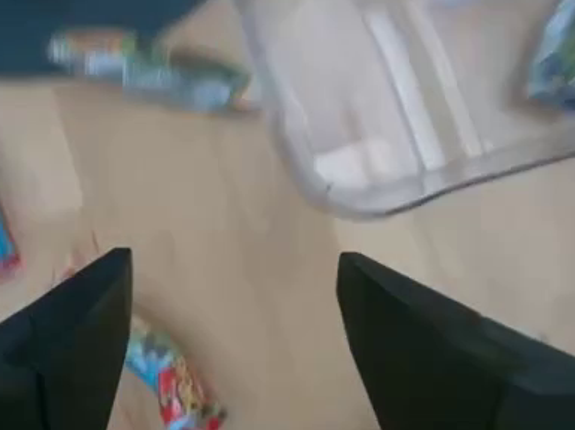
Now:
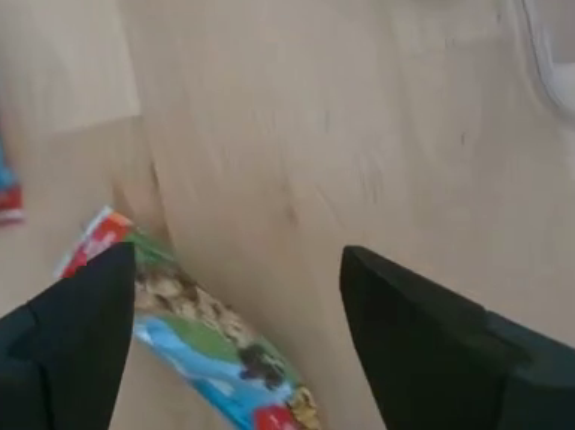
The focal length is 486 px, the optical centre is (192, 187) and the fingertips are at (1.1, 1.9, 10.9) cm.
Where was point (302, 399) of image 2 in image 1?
[180, 364]
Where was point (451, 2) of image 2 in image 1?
[253, 128]
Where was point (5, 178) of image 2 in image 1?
[9, 250]
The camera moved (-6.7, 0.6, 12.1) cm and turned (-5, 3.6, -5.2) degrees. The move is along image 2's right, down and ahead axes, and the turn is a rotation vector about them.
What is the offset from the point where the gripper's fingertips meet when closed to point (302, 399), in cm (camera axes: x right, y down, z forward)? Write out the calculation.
In image 1: (180, 364)
Lens distortion: small
Corrected for the turn = (180, 364) rotated by (5, -3.6, 5.2) degrees = (136, 315)
Disparity in x = 136 - 302 = -166 px
Pixels from centre = 136 - 192 = -56 px
Depth = (focal length * move right - pixels from centre * move ahead) / disparity = (486 * (-6.7) - (-56) * 12.1) / (-166) = (-3256.2 - (-677.6)) / (-166) = -2578.6 / (-166) = 15.5 cm
Right of the camera = (x - centre x) * depth / focal length = (302 - 192) * 15.5 / 486 = 3.5 cm
Down from the camera = (y - centre y) * depth / focal length = (399 - 187) * 15.5 / 486 = 6.8 cm
Offset = (right, down, depth) - fingertips = (3.5, 6.8, 15.5) - (1.1, 1.9, 10.9) = (2.4, 4.9, 4.6) cm
Would the fingertips close on that exact spot? no
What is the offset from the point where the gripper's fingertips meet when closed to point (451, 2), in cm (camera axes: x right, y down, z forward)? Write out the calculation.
In image 1: (253, 128)
Lens distortion: small
Corrected for the turn = (253, 128) rotated by (5, -3.6, 5.2) degrees = (230, 89)
Disparity in x = 230 - 451 = -221 px
Pixels from centre = 230 - 192 = 38 px
Depth = (focal length * move right - pixels from centre * move ahead) / disparity = (486 * (-6.7) - 38 * 12.1) / (-221) = (-3256.2 - 459.8) / (-221) = -3716 / (-221) = 16.8 cm
Right of the camera ≈ 9.1 cm
Down from the camera ≈ -6.5 cm
Offset = (right, down, depth) - fingertips = (9.1, -6.5, 16.8) - (1.1, 1.9, 10.9) = (8.0, -8.4, 5.9) cm
Would the fingertips close on that exact spot? no
